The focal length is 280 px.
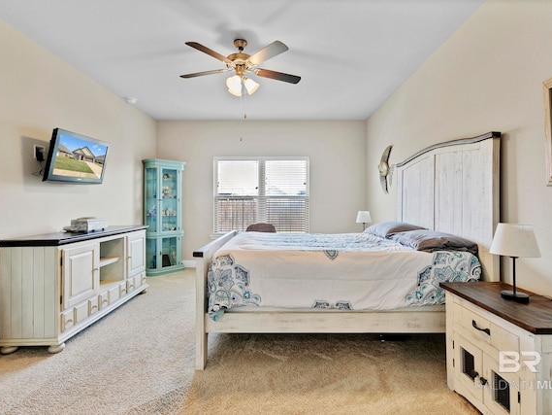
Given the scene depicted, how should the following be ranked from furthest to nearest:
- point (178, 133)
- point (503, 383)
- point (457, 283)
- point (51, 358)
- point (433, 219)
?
point (178, 133), point (433, 219), point (51, 358), point (457, 283), point (503, 383)

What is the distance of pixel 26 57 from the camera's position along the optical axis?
268cm

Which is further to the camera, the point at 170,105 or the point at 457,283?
the point at 170,105

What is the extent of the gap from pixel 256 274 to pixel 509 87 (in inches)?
86.9

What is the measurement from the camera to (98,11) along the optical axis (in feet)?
7.45

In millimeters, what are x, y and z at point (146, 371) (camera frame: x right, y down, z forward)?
(-931, 1180, 2031)

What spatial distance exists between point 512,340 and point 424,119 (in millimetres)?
2394

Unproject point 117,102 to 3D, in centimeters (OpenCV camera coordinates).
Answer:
(-228, -152, 410)

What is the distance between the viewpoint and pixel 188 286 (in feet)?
13.5

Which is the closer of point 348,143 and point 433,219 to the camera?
point 433,219

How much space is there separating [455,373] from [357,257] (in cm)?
93

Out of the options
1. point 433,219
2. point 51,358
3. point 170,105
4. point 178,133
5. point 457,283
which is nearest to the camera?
point 457,283

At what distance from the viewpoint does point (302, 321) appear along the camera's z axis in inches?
80.4

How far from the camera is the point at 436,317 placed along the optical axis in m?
2.02

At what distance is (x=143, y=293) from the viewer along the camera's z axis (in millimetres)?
3793

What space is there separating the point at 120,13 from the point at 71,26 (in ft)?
1.89

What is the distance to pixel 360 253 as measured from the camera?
2088mm

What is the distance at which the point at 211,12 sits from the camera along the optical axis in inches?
88.1

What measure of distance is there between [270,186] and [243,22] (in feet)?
10.1

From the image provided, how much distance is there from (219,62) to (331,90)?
154cm

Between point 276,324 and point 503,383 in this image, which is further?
point 276,324

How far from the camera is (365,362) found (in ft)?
6.87

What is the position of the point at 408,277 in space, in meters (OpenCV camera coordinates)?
(0.99, 0.52, 2.02)
